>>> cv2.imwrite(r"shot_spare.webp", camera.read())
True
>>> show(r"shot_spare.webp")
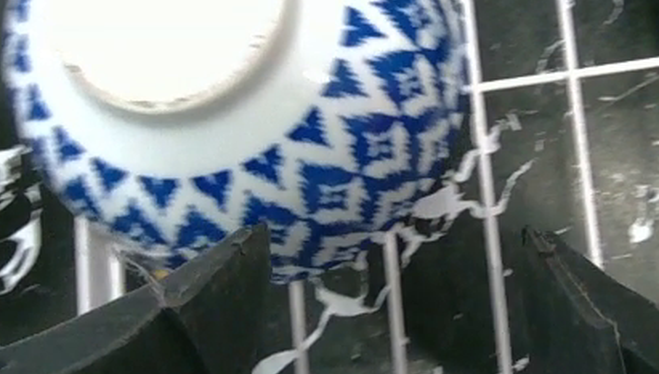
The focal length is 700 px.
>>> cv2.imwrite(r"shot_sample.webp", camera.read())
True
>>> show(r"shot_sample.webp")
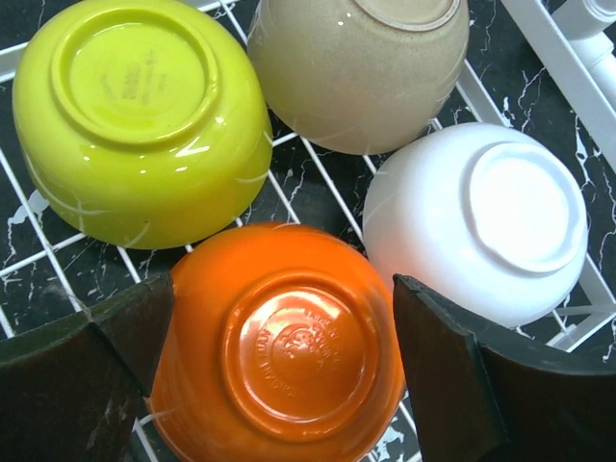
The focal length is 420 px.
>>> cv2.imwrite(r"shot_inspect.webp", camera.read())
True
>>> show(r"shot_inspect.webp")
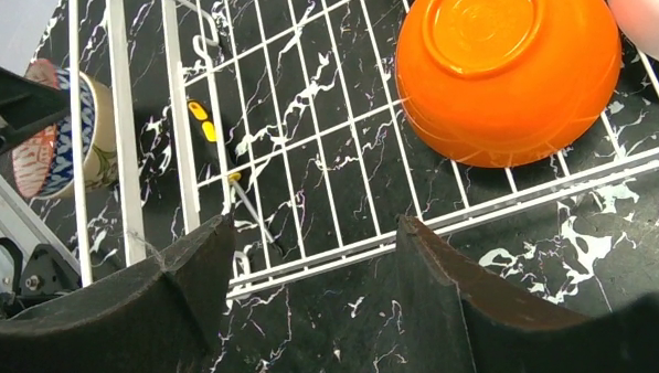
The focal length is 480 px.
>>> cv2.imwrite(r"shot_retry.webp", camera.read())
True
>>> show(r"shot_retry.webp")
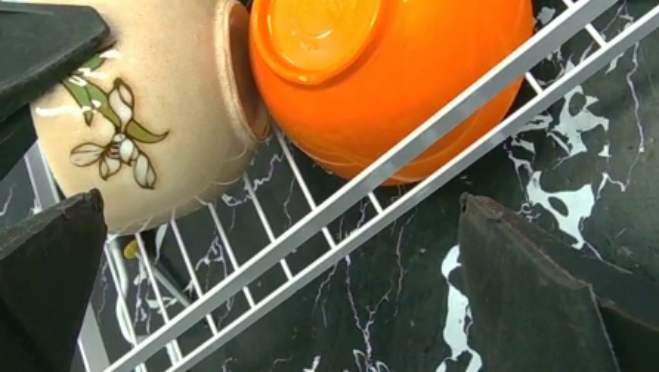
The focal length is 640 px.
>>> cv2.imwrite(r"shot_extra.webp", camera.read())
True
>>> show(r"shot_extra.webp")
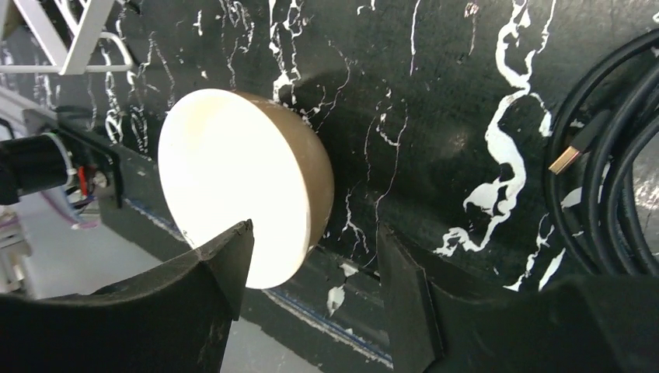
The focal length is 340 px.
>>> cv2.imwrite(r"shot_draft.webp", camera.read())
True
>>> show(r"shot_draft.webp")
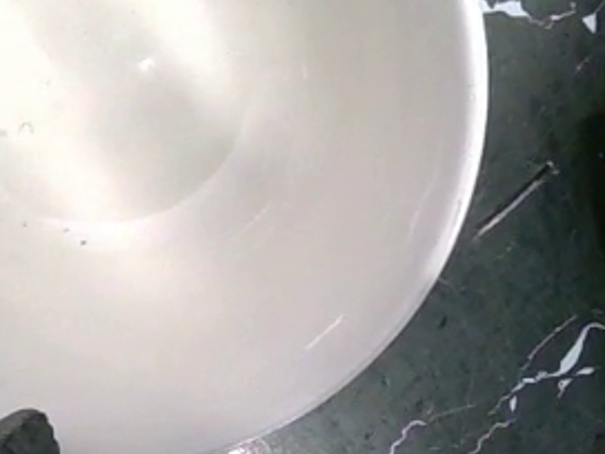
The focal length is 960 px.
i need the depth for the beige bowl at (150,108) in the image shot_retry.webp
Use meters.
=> Approximately 0.215 m.
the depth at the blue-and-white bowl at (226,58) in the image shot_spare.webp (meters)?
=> Approximately 0.134 m.
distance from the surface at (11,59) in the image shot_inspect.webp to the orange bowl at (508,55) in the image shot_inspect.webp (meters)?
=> Approximately 0.604 m.
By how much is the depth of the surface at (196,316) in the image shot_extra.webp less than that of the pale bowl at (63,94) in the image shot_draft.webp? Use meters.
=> 0.107 m.
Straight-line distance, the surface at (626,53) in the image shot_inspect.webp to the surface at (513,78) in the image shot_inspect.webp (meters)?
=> Approximately 0.116 m.
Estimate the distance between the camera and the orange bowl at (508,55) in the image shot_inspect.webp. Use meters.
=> Approximately 0.207 m.
